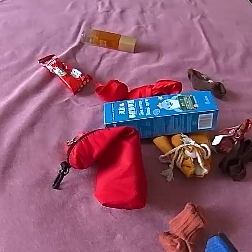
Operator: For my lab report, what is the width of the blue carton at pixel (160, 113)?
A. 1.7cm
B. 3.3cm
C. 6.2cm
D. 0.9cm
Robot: C.
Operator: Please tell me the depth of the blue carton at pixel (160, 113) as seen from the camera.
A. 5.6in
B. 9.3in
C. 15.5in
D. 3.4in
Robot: C.
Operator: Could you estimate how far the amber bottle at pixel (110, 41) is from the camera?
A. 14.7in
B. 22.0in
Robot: B.
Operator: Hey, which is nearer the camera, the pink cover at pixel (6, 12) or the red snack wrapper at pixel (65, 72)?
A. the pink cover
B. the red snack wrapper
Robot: B.
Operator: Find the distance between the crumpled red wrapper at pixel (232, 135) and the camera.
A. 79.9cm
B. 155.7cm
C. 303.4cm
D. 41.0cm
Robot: D.
